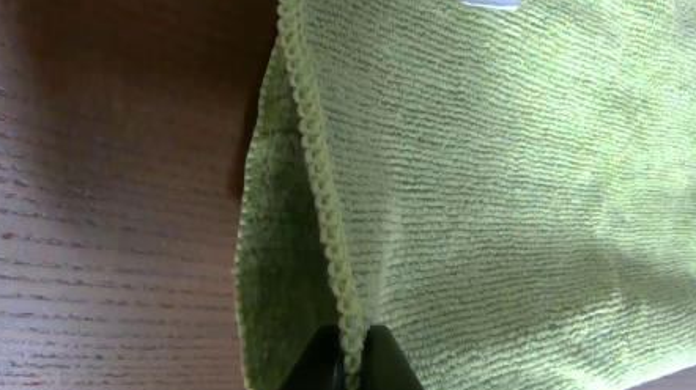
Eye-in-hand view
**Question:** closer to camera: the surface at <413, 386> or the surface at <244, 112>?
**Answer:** surface at <413, 386>

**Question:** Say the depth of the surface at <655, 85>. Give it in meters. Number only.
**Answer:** 0.197

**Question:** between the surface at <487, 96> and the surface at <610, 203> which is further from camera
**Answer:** surface at <610, 203>

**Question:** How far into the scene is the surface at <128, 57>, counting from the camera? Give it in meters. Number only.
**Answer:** 0.106

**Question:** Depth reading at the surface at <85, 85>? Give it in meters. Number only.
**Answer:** 0.104

